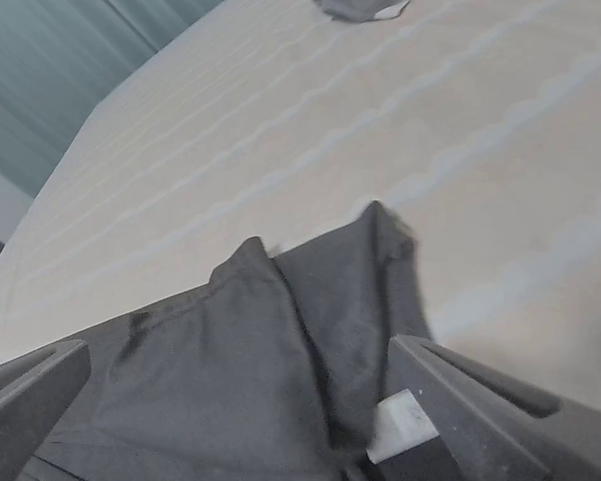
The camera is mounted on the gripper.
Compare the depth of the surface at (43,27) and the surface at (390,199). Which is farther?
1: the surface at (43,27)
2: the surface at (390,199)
1: the surface at (43,27)

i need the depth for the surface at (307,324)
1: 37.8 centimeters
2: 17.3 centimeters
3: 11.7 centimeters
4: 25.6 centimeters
2: 17.3 centimeters

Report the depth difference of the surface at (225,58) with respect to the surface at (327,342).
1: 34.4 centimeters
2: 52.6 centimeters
1: 34.4 centimeters

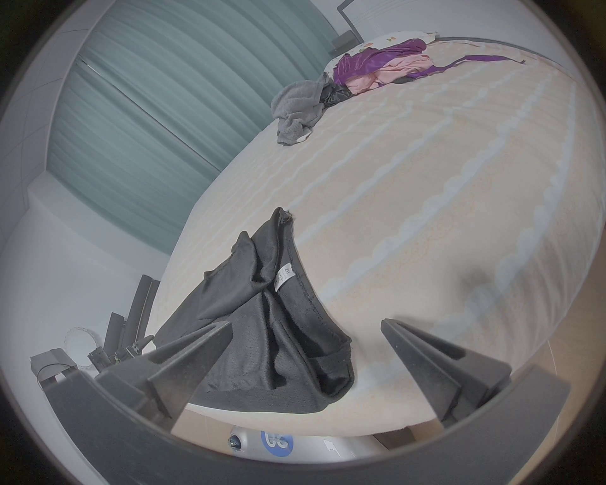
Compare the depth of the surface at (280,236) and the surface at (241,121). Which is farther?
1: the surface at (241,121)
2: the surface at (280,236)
1: the surface at (241,121)

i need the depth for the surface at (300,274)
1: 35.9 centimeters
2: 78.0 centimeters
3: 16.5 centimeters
3: 16.5 centimeters

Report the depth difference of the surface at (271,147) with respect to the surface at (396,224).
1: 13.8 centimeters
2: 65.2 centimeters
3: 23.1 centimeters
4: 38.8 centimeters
4: 38.8 centimeters

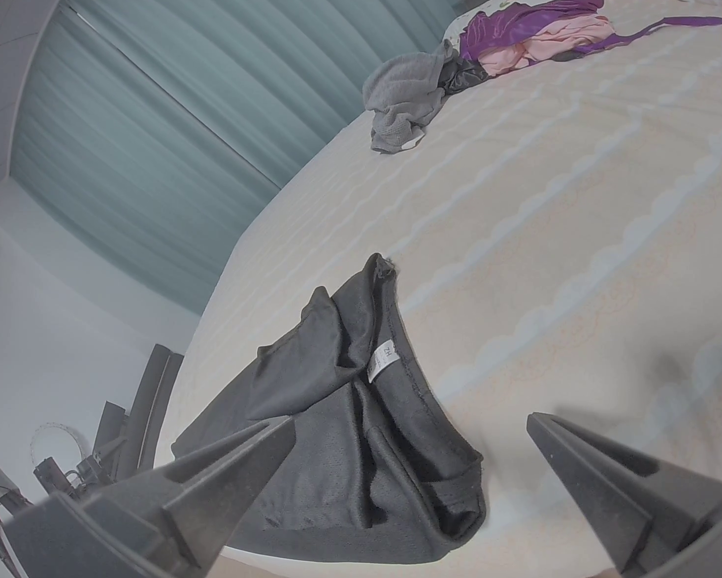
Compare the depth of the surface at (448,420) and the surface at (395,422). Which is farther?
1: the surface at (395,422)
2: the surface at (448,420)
1: the surface at (395,422)

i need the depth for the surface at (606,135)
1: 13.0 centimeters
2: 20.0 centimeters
1: 13.0 centimeters

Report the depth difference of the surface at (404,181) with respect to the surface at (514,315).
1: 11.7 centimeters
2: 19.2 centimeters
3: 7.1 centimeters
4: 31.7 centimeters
2: 19.2 centimeters

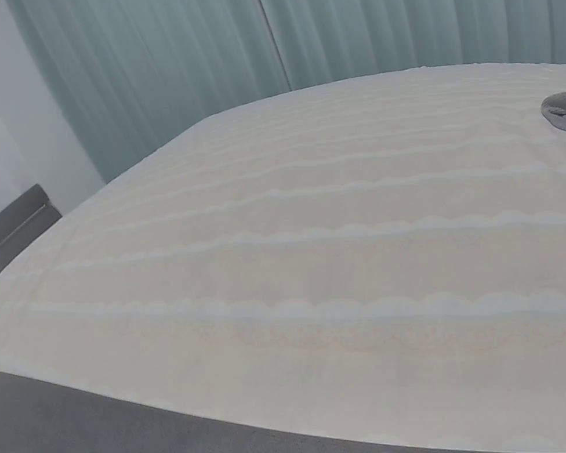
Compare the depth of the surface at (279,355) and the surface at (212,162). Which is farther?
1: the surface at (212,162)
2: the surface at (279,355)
1: the surface at (212,162)

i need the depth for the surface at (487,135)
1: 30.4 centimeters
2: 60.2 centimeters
1: 30.4 centimeters

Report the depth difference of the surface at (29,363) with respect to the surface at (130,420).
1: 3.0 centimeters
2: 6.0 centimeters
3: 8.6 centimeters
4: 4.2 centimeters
3: 8.6 centimeters

